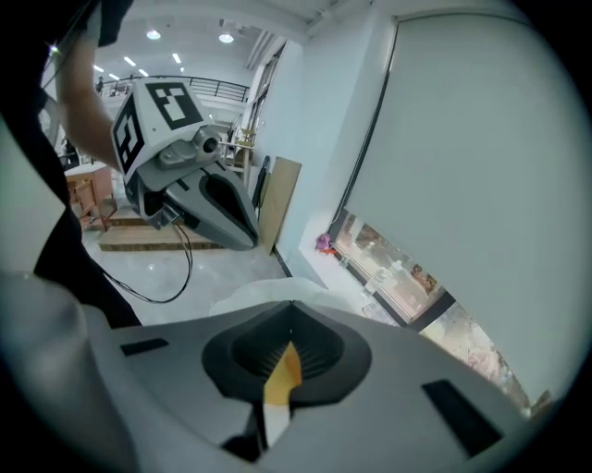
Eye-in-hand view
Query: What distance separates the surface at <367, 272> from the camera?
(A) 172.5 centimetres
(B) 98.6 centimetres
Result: B
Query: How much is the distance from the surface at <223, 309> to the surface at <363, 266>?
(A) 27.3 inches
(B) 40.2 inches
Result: B
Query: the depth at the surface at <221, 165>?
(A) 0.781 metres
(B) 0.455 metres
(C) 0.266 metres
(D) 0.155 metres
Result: D
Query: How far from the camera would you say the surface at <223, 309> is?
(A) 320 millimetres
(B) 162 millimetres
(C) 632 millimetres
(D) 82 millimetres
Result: C
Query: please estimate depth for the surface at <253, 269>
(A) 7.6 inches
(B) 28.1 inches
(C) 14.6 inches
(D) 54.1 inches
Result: D
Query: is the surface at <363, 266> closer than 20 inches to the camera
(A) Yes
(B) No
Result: B
